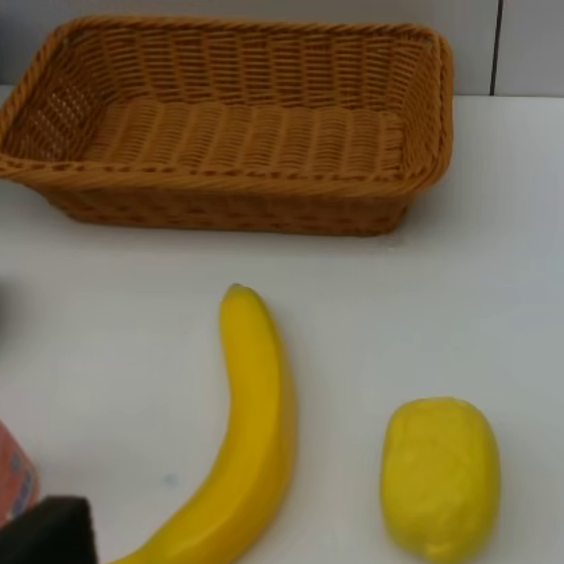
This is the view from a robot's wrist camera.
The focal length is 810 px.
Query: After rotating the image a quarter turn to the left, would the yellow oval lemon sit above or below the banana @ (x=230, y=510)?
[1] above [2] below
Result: 1
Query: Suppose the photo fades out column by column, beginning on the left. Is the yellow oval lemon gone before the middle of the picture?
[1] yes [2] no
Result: 2
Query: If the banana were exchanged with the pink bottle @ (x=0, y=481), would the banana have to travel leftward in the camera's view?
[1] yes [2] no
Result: 1
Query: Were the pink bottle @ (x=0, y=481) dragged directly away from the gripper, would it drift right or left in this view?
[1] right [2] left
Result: 2
